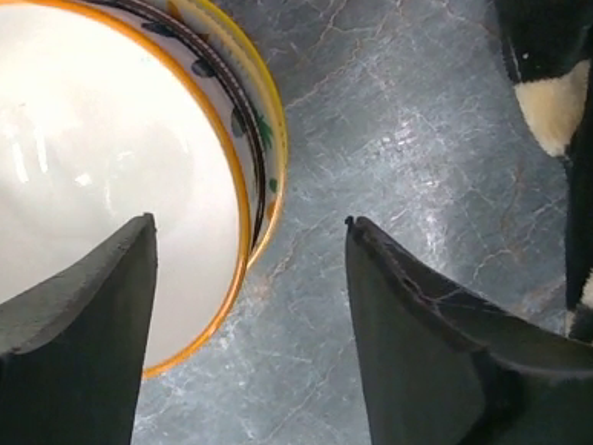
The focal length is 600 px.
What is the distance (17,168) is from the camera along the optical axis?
0.183 m

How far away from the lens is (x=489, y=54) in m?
0.239

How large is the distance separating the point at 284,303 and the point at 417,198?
7.9cm

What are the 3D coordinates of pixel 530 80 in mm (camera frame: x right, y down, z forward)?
(87, -53, 224)

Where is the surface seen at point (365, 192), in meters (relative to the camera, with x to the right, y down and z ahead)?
(0.030, -0.013, 0.263)

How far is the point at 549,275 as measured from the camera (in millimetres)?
274

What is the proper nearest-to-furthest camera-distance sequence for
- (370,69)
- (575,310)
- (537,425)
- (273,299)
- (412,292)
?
(537,425), (412,292), (575,310), (370,69), (273,299)

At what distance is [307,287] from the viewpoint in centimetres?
28.2

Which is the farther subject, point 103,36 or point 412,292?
point 103,36

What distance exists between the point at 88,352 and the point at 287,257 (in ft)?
0.621

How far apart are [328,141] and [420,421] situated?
0.583 ft

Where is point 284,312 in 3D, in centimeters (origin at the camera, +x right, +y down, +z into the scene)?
(-0.6, 4.2, 28.7)

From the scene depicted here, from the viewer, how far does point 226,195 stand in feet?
0.500

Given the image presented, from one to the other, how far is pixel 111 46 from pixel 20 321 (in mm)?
85

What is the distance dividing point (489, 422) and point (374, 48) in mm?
198

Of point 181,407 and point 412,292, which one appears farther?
point 181,407

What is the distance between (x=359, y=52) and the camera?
0.790ft

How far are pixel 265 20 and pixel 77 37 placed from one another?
107 millimetres

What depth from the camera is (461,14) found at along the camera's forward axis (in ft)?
0.766

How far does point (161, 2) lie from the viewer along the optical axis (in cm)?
16.9

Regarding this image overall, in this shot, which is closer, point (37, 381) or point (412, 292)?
point (37, 381)

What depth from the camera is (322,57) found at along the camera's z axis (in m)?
0.242

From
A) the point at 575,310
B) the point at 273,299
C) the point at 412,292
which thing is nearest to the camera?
the point at 412,292
